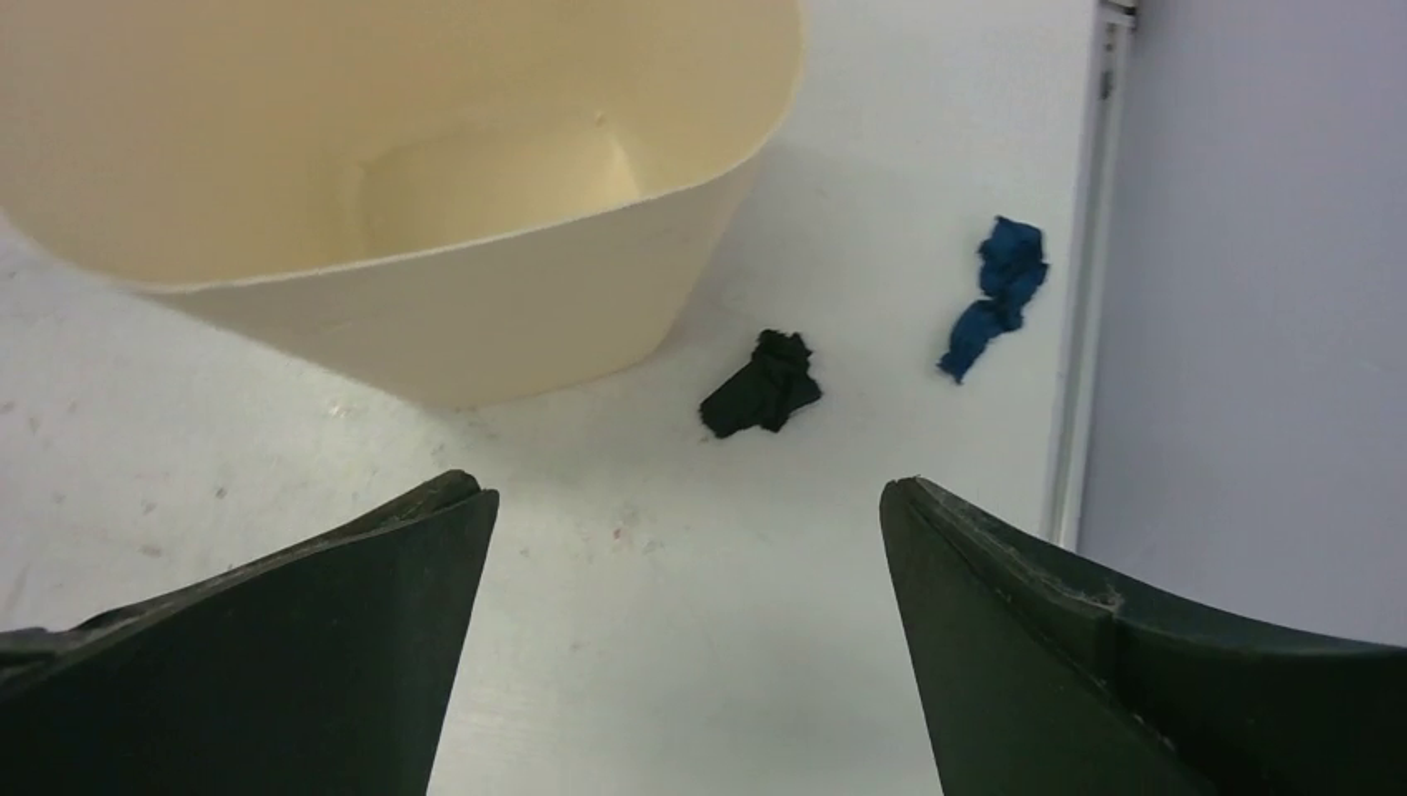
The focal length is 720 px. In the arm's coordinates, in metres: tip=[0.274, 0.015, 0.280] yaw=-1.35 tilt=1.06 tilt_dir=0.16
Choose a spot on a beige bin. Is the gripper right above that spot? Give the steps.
Beige bin: pixel (417, 183)
Going straight down, the gripper lands at: (639, 514)
Offset right in the picture ≈ -0.137 m
Offset up in the picture ≈ 0.198 m
Picture right, in the arm's axes = (cos(yaw), sin(yaw)) = (cos(-1.35), sin(-1.35)) = (0.219, -0.976)
Picture up, in the arm's axes = (-sin(yaw), cos(yaw)) = (0.976, 0.219)
Move = offset right × picture right + offset up × picture up = -0.137 × (0.219, -0.976) + 0.198 × (0.976, 0.219) = (0.163, 0.177) m
Goal = tip + move = (0.274, 0.015) + (0.163, 0.177) = (0.437, 0.192) m
Distance to move = √(0.163² + 0.177²) = 0.241 m
Lined up (within 0.02 m)? 0.241 ≥ 0.02, so no
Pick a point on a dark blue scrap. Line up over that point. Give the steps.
Dark blue scrap: pixel (1012, 249)
Going straight down, the gripper lands at: (639, 514)
Offset right in the picture ≈ 0.238 m
Offset up in the picture ≈ 0.168 m
Picture right, in the arm's axes = (cos(yaw), sin(yaw)) = (cos(-1.35), sin(-1.35)) = (0.219, -0.976)
Picture up, in the arm's axes = (-sin(yaw), cos(yaw)) = (0.976, 0.219)
Move = offset right × picture right + offset up × picture up = 0.238 × (0.219, -0.976) + 0.168 × (0.976, 0.219) = (0.216, -0.195) m
Goal = tip + move = (0.274, 0.015) + (0.216, -0.195) = (0.490, -0.180) m
Distance to move = √(0.216² + (-0.195)²) = 0.291 m
Already lined up (within 0.02 m)? 0.291 ≥ 0.02, so no
